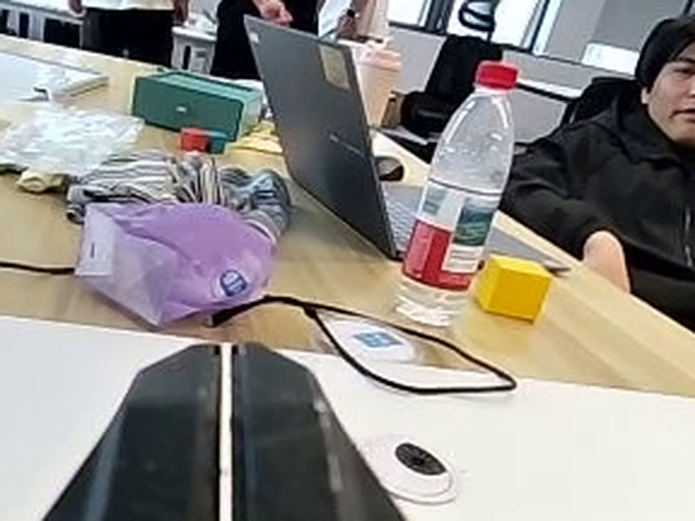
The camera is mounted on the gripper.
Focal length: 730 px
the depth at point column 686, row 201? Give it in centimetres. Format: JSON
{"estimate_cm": 141.4}
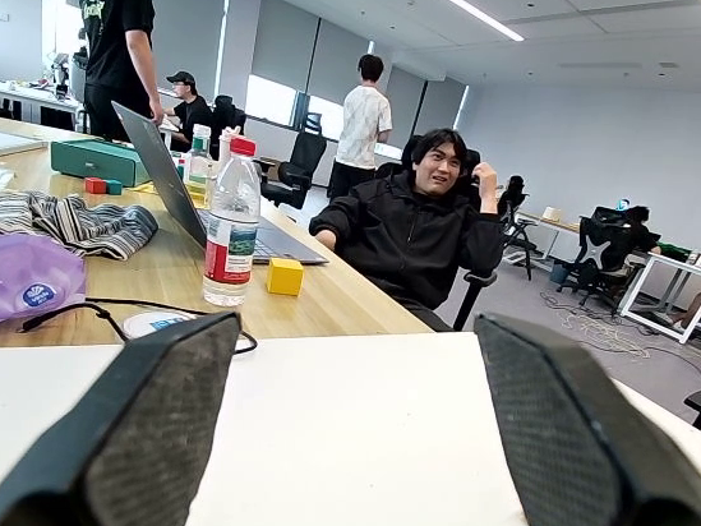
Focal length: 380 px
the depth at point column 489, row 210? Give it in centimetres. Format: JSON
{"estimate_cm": 121.5}
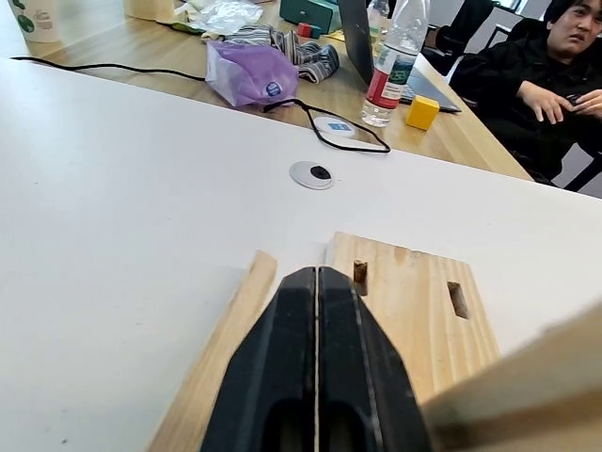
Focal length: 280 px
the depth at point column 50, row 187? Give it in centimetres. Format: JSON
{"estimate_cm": 24.9}
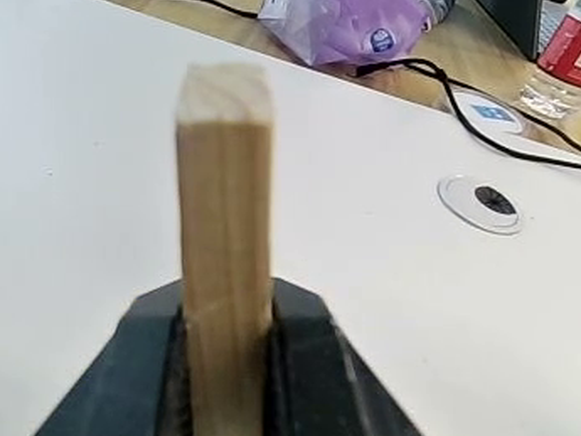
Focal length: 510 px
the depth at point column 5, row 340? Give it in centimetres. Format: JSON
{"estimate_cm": 18.1}
